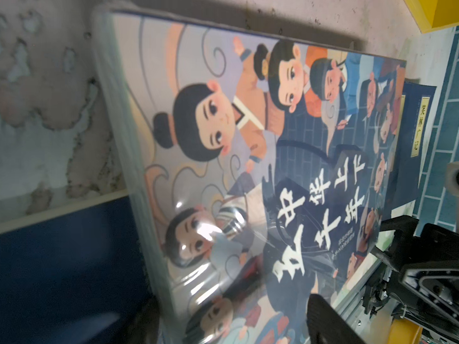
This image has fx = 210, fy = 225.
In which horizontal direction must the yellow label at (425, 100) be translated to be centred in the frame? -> Left.
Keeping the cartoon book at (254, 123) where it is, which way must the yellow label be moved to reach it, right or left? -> Left.
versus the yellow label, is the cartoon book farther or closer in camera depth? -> Closer.
